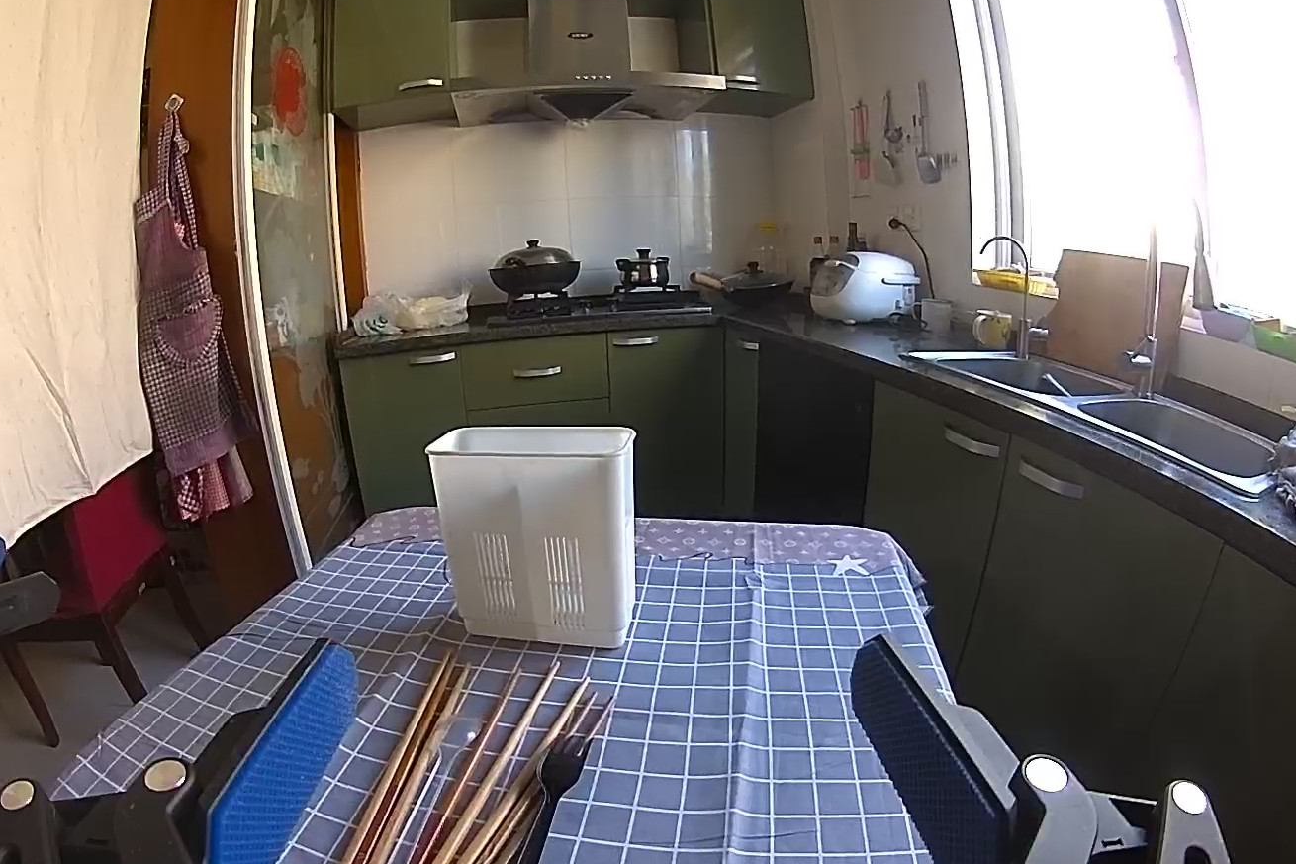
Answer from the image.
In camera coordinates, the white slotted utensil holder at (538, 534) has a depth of 42.7 cm.
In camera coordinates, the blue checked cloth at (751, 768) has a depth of 32.8 cm.
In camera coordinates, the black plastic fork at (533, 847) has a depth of 28.2 cm.
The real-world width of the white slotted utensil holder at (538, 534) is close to 14.4 cm.
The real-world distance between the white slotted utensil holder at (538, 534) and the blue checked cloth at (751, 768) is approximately 21.3 cm.
